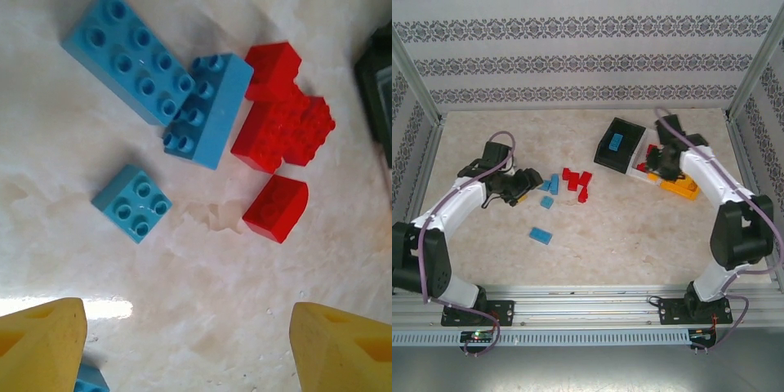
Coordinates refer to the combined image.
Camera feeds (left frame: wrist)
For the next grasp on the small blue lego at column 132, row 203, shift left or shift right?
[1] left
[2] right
[1] left
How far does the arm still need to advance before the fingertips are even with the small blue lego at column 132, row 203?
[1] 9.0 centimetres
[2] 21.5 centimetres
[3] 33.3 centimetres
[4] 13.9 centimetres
[1] 9.0 centimetres
